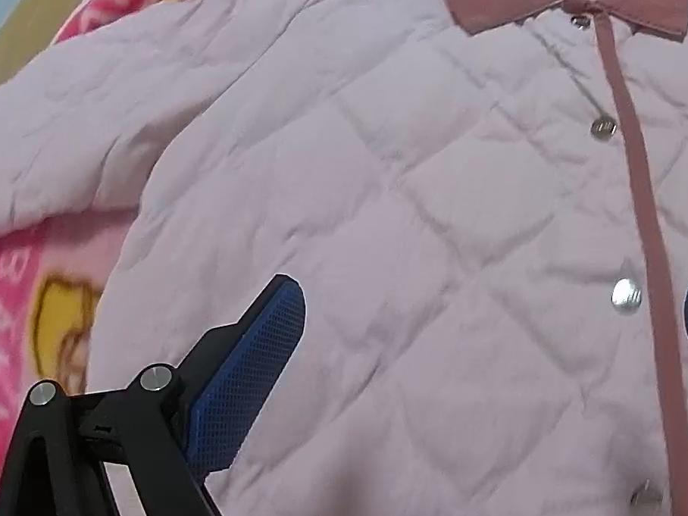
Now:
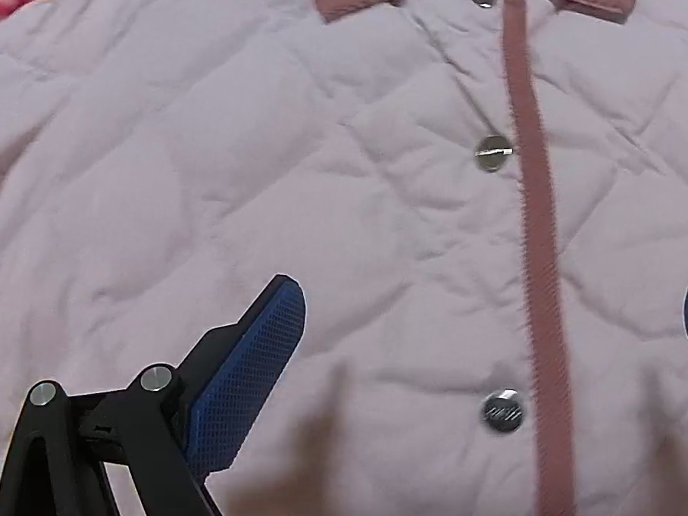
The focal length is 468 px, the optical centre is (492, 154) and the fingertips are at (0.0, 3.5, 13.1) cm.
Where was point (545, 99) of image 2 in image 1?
[634, 93]
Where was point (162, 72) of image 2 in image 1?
[330, 63]
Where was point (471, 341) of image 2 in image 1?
[600, 254]
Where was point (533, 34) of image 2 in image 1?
[619, 48]
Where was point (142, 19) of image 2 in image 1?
[297, 22]
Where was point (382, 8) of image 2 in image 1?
[510, 26]
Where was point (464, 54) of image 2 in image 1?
[576, 60]
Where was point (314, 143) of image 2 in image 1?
[475, 118]
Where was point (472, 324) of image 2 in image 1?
[600, 241]
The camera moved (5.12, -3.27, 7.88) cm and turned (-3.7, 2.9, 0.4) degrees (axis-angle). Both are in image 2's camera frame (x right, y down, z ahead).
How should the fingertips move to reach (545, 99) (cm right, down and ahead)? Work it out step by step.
Match in image 1: (634, 93)
Lens distortion: too large to triangulate
Depth by eye ≈ 20.6 cm
Right of the camera = (x − centre x) × depth ÷ focal length = (545 − 492) × 20.6 ÷ 468 = 2.3 cm
Down from the camera = (y − centre y) × depth ÷ focal length = (99 − 154) × 20.6 ÷ 468 = -2.4 cm
Offset = (right, down, depth) − fingertips = (2.3, -2.4, 20.6) − (0.0, 3.5, 13.1) = (2.3, -5.9, 7.5) cm
Between the fingers? no
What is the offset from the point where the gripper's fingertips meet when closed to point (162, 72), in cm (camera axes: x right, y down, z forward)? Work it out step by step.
Match in image 1: (330, 63)
Lens distortion: too large to triangulate
Depth by eye ≈ 19.3 cm
Right of the camera ≈ -16.8 cm
Down from the camera ≈ -4.2 cm
Offset = (right, down, depth) − fingertips = (-16.8, -4.2, 19.3) − (0.0, 3.5, 13.1) = (-16.8, -7.7, 6.2) cm
Between the fingers? no
